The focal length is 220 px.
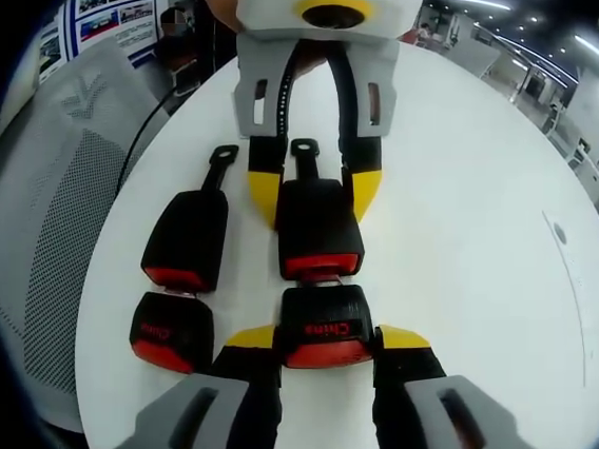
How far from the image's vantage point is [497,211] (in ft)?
0.61

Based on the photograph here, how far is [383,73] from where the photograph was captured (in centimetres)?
10.3

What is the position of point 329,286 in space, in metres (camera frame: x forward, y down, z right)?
(0.124, 0.035, 0.017)

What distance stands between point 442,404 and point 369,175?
132 mm

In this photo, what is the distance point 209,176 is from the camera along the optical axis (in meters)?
0.19

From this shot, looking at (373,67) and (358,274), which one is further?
(358,274)

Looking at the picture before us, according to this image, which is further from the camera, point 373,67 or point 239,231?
point 239,231

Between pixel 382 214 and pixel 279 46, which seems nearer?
pixel 279 46

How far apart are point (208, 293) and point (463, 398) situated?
15.3cm

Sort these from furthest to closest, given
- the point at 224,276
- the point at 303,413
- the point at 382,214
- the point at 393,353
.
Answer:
the point at 382,214 → the point at 224,276 → the point at 303,413 → the point at 393,353

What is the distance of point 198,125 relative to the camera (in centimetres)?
26.9

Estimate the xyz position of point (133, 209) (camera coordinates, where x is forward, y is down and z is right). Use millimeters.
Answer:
(185, -18, -173)

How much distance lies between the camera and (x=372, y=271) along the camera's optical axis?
0.15 meters

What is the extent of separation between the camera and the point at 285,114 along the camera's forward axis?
0.390ft

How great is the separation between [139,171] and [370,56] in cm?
26.7

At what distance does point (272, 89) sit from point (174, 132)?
0.771 ft

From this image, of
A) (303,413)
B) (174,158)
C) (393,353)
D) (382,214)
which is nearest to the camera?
(393,353)

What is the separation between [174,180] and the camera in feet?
0.68

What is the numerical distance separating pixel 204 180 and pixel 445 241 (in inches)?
9.15

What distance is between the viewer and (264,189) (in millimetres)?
141

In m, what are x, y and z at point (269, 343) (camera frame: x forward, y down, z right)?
(0.088, 0.052, -0.014)

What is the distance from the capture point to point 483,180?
212mm

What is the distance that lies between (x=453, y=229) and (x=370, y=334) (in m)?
0.14
